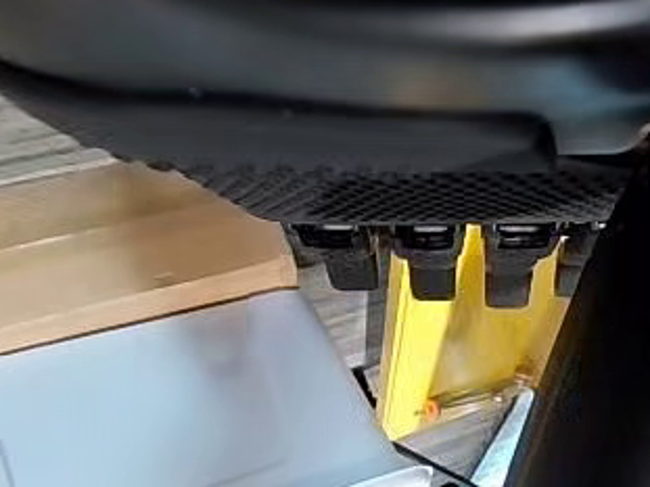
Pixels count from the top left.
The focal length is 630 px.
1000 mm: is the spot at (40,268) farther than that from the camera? no
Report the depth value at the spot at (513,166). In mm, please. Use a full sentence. The depth at the spot at (513,166) is 64 mm.
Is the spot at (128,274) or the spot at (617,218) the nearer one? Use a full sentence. Between the spot at (617,218) and the spot at (128,274), the nearer to the camera turns out to be the spot at (617,218).
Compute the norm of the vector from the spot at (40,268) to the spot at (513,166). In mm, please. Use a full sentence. The spot at (40,268) and the spot at (513,166) sit about 693 mm from each other.
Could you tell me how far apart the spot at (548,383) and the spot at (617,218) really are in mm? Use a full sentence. The Euclidean distance from the spot at (548,383) to the spot at (617,218) measures 20 mm.
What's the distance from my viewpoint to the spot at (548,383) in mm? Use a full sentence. The depth at the spot at (548,383) is 68 mm.
